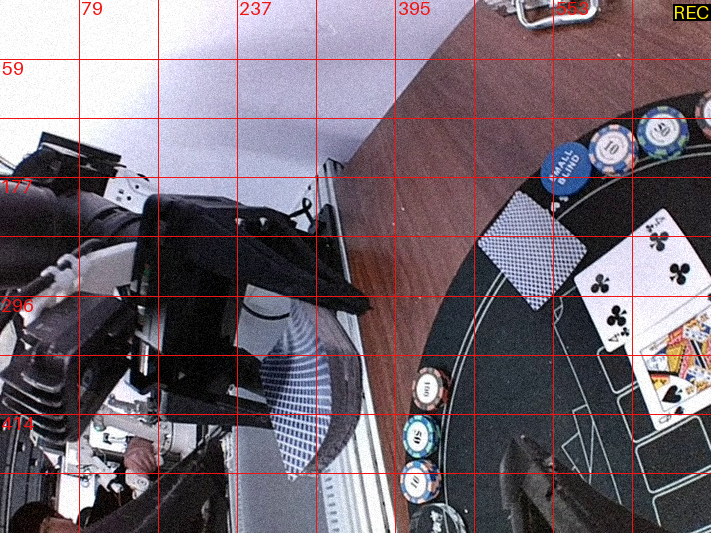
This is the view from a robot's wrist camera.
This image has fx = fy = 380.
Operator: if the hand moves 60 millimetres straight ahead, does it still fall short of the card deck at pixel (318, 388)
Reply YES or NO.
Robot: NO
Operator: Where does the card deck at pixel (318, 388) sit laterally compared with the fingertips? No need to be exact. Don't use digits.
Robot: Sixteen millimetres left
